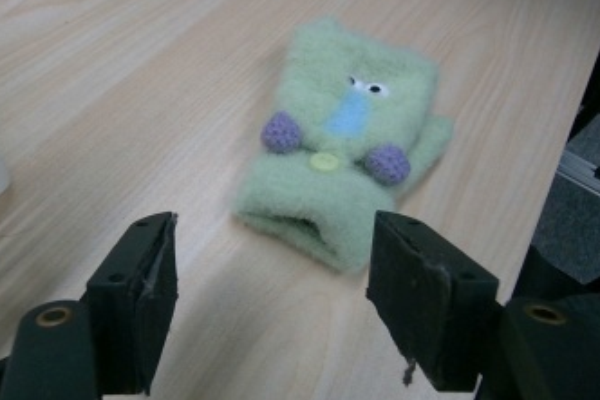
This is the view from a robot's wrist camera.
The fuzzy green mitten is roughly 70 mm across.
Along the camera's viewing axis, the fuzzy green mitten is 157 mm out.
